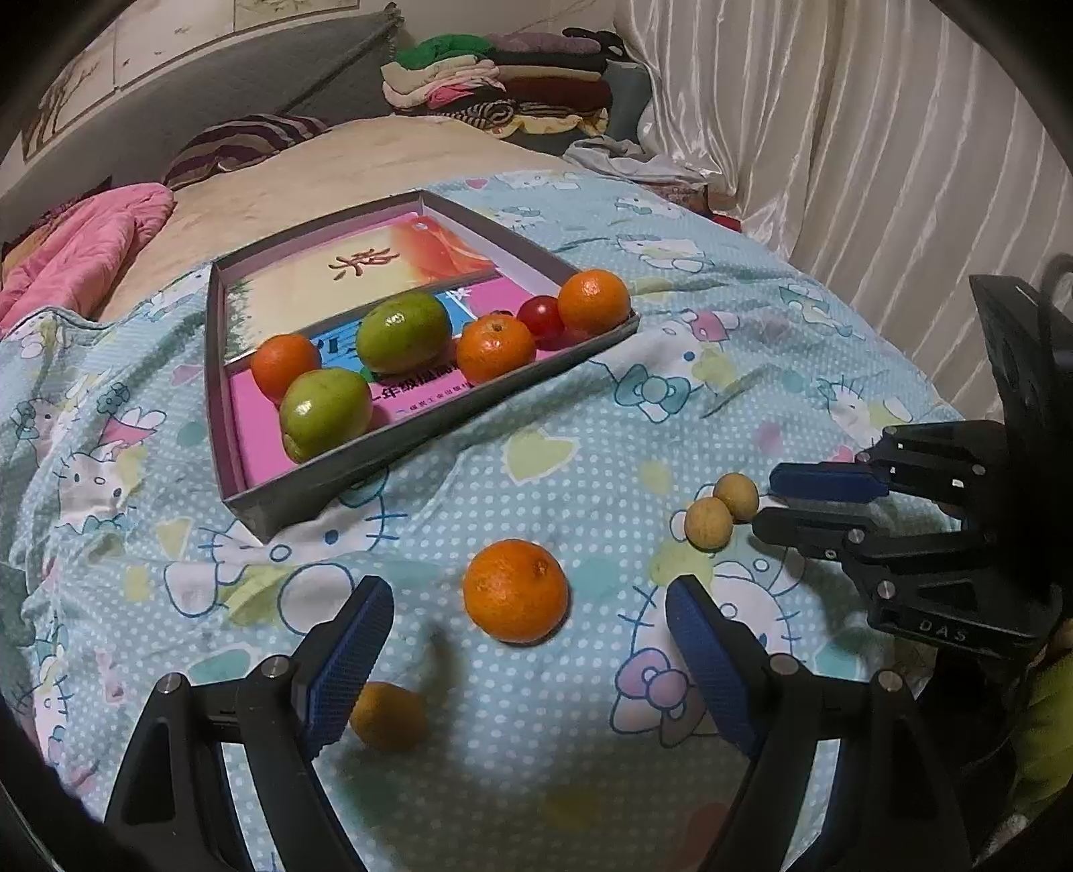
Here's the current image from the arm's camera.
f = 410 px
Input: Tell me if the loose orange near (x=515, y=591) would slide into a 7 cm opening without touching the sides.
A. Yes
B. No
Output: A
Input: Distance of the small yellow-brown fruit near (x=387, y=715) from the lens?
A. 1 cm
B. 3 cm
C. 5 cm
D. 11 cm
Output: D
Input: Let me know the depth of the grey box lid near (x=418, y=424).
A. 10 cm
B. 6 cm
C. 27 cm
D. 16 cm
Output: D
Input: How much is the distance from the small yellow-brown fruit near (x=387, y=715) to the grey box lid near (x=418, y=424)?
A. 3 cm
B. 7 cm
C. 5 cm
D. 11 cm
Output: D
